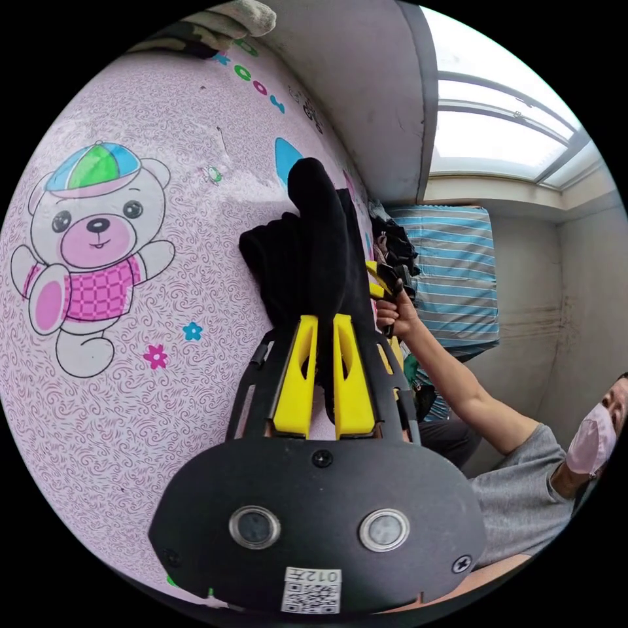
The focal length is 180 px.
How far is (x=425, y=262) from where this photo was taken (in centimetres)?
141.2

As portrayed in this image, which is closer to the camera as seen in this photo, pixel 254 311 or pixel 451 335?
pixel 254 311

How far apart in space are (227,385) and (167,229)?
0.477 ft

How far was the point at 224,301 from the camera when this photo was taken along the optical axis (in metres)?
0.161

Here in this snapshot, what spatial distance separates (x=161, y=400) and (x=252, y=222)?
203mm

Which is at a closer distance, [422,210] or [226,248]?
[226,248]

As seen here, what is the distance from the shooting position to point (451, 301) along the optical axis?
136.9 centimetres

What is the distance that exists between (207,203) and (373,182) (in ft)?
4.844

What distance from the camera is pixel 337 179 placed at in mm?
538

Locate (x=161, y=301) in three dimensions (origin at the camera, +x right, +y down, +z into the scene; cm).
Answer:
(-11.3, -1.2, 10.7)

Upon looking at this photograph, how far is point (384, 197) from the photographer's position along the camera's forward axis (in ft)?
4.501

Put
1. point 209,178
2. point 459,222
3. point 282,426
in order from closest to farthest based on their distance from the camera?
point 282,426
point 209,178
point 459,222

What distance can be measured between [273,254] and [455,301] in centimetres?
173.8

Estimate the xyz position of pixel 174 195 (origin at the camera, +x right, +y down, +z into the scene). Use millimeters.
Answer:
(-119, -104, 106)

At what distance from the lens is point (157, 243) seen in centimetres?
10.1

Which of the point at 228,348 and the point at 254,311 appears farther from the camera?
the point at 254,311

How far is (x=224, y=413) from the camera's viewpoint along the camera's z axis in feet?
0.483

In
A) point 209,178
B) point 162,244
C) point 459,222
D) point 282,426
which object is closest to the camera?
point 282,426

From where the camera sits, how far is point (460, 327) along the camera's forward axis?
1375mm

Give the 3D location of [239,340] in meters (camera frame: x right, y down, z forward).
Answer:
(-0.077, 0.022, 0.176)

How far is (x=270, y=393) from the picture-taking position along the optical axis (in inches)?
2.84

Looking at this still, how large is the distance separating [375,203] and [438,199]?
73.9cm

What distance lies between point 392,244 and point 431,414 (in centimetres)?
197.0
